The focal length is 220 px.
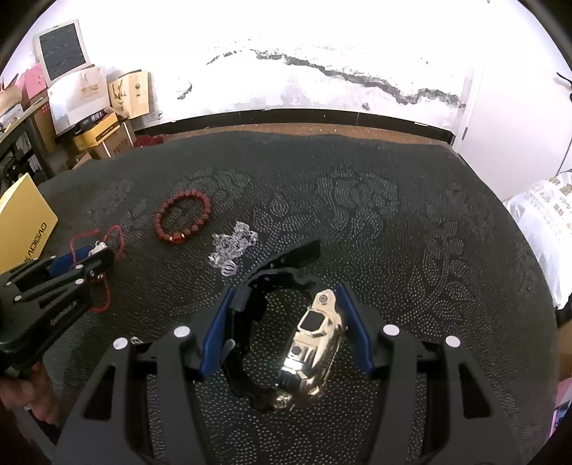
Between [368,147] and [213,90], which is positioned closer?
[368,147]

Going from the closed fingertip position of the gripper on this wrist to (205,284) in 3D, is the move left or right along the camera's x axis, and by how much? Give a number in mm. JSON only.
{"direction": "left", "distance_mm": 61}

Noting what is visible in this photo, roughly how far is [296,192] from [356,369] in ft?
0.536

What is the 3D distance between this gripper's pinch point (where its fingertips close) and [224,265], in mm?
59

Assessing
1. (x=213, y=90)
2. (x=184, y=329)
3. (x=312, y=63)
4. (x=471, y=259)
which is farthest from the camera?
(x=213, y=90)

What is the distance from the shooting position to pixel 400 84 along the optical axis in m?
1.035

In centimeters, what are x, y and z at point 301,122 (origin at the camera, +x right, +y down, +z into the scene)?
(9.3, -75.3, 132.5)

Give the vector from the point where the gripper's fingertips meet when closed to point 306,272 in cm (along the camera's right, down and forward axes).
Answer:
(1.2, -1.0, 2.7)

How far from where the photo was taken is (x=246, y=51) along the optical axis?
947mm

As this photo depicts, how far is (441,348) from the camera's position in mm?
59

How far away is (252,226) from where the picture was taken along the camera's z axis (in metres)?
0.184

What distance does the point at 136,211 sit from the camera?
20.4cm

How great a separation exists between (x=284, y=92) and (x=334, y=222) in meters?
1.331

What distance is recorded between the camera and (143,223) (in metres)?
0.192

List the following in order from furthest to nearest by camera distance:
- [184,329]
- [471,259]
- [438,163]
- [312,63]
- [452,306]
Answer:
[312,63] > [438,163] > [471,259] > [452,306] > [184,329]

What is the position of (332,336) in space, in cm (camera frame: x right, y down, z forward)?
(1.8, 4.1, 8.1)

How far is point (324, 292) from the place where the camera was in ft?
0.318

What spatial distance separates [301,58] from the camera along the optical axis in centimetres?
99.0

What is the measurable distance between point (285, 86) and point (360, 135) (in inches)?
22.28

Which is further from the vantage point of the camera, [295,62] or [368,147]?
[295,62]

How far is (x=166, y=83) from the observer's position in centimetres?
104.8

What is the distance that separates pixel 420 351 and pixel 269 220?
0.153m

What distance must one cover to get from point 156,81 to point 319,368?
5.631ft

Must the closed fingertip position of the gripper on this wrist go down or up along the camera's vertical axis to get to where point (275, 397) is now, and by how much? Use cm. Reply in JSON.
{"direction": "down", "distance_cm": 2.9}

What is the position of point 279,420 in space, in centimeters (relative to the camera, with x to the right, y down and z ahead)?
(-0.5, 10.6, 9.1)

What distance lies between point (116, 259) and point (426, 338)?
27.0 cm

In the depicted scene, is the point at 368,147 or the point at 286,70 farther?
the point at 286,70
